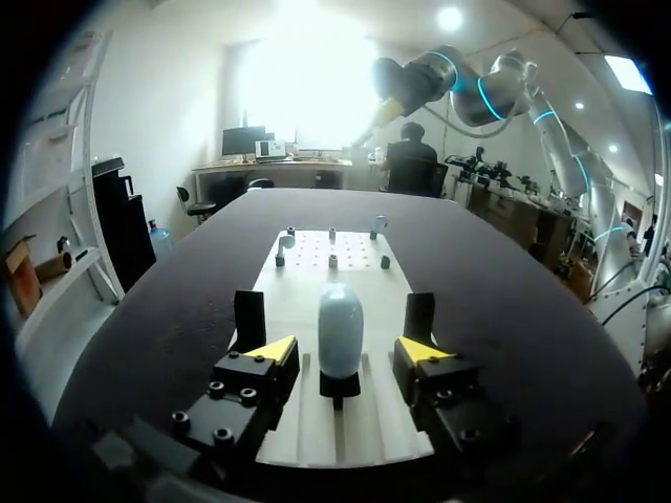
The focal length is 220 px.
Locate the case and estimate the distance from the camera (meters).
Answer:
[340,327], 0.097 meters

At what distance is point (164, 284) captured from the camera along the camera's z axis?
19.5cm

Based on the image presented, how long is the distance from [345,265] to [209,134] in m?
2.712

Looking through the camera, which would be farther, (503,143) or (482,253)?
(503,143)

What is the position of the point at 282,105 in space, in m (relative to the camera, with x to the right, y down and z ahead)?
(-0.747, -1.795, 2.100)

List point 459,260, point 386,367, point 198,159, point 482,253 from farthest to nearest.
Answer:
1. point 198,159
2. point 482,253
3. point 459,260
4. point 386,367

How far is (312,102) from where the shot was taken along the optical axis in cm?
208.9

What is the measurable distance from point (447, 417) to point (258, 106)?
2979mm

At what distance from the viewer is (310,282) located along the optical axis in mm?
216

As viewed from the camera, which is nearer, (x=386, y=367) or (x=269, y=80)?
(x=386, y=367)

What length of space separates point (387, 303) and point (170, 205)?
2.247 metres

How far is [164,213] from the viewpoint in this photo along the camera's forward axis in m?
1.492

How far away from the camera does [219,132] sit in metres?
2.123

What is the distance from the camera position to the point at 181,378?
0.107 m

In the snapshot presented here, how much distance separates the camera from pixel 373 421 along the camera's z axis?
0.098 metres

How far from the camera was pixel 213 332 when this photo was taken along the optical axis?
0.152m

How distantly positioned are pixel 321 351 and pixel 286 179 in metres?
2.201

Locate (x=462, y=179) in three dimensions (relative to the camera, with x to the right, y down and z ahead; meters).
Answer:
(1.189, -0.776, 1.916)
